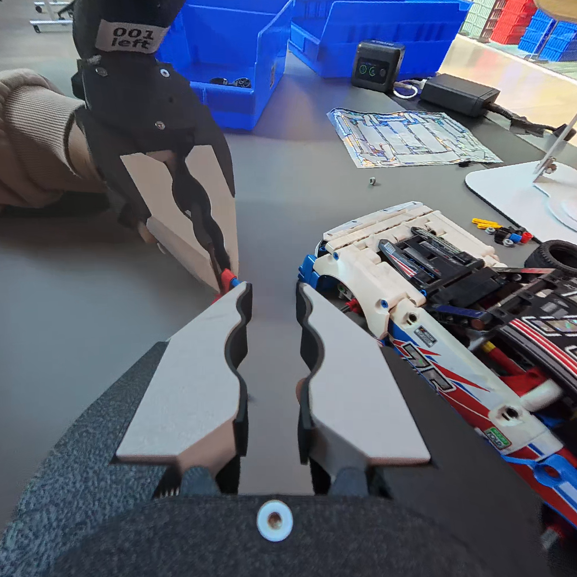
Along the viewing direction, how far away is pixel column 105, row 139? 18.5 centimetres
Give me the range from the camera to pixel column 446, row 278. 19.1 centimetres
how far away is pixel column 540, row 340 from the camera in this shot 14.0 centimetres
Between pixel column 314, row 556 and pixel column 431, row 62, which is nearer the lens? Pixel column 314, row 556
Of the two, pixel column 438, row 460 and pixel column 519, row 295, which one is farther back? Pixel column 519, row 295
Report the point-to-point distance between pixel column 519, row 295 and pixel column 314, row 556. 17.2 centimetres
